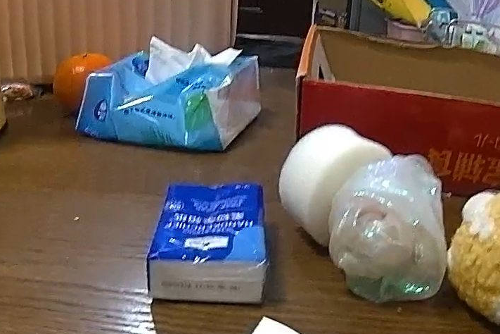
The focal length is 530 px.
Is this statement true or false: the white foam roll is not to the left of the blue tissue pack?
true
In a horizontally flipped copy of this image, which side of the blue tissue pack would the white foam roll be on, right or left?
left
